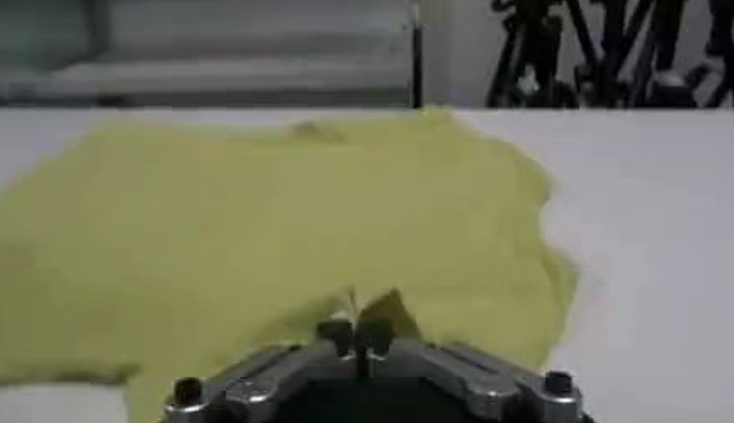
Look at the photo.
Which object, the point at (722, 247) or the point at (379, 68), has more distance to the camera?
The point at (379, 68).

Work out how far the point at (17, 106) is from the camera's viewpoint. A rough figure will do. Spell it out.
One hundred twenty-eight centimetres.

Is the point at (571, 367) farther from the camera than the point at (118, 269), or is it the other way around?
The point at (118, 269).

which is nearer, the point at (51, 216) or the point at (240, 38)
The point at (51, 216).

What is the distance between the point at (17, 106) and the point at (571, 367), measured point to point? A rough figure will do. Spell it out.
One hundred thirty-nine centimetres.

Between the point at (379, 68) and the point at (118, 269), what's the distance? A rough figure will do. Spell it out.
Eighty-three centimetres.

